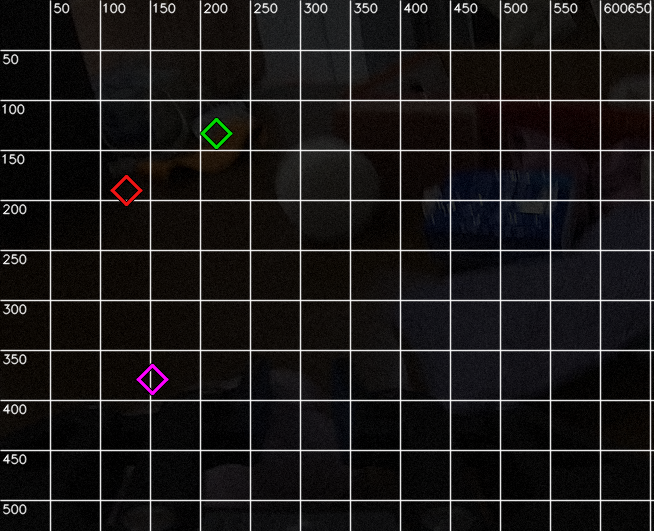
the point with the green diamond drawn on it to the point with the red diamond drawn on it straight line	136 millimeters
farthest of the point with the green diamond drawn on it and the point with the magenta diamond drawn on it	the point with the green diamond drawn on it
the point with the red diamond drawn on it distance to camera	489 millimeters
